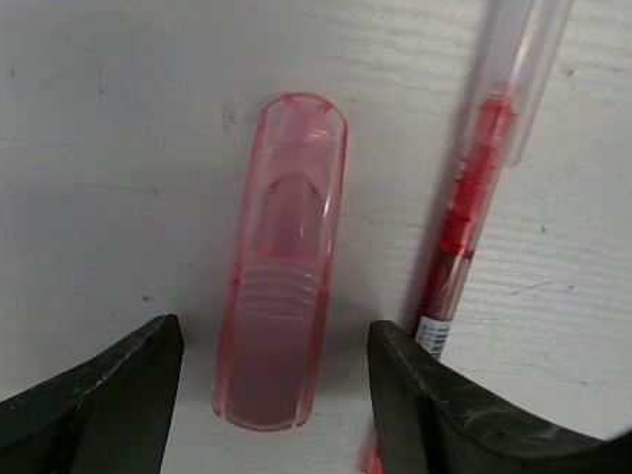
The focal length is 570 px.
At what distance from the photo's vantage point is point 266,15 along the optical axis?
5.04 inches

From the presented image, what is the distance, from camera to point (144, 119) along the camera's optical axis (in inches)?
5.24

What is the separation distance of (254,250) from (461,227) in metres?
0.050

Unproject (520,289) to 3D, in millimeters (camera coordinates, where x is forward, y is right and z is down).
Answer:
(150, 54, 14)

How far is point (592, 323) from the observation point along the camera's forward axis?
154 millimetres

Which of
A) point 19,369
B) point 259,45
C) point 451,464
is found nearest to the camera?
point 451,464

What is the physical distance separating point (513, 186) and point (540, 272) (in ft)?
0.082

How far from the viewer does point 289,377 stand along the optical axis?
14.1 cm

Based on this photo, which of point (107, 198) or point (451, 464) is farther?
point (107, 198)

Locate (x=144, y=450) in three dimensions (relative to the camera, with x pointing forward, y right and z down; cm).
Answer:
(11.5, -3.6, 4.5)

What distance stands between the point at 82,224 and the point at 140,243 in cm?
1.5

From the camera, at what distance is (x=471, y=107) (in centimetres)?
13.5

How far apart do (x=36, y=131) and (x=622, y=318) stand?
15.8cm

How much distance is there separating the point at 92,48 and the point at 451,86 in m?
0.083

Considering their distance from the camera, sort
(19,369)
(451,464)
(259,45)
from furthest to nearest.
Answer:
(19,369) > (259,45) > (451,464)

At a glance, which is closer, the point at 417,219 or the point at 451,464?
the point at 451,464

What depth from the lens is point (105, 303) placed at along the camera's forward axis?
14.6cm

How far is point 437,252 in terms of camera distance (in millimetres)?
141

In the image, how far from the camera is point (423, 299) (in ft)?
0.479

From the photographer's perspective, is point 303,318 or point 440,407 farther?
point 303,318

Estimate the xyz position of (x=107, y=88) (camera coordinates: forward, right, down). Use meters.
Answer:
(0.131, -0.049, -0.034)

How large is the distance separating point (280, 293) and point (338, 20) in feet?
0.210

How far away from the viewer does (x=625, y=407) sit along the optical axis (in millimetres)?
162
